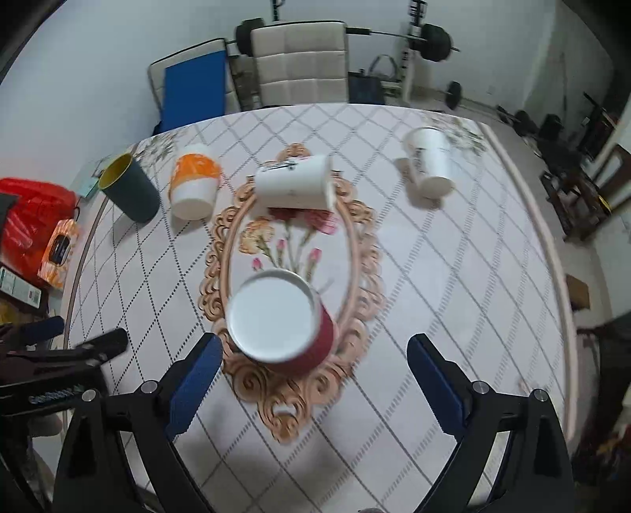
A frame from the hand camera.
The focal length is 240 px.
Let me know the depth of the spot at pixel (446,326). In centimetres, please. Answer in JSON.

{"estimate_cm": 24.3}

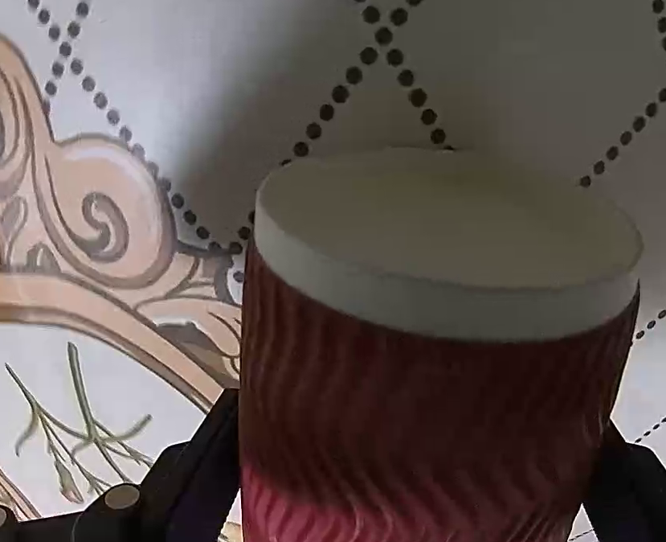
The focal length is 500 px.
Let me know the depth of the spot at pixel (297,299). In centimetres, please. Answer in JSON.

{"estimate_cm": 7.1}

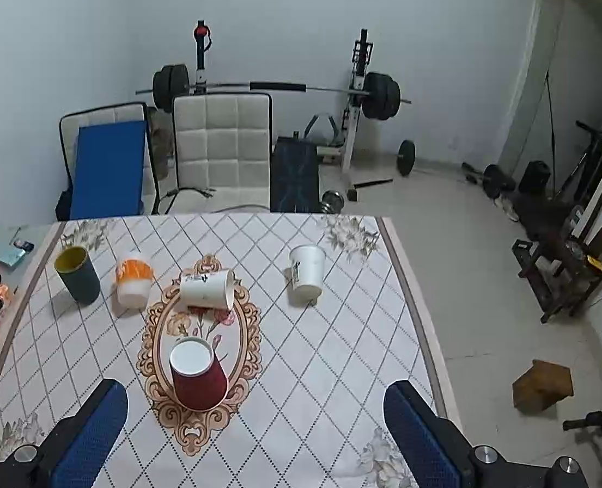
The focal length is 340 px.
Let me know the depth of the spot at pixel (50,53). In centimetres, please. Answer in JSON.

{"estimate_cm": 93.8}

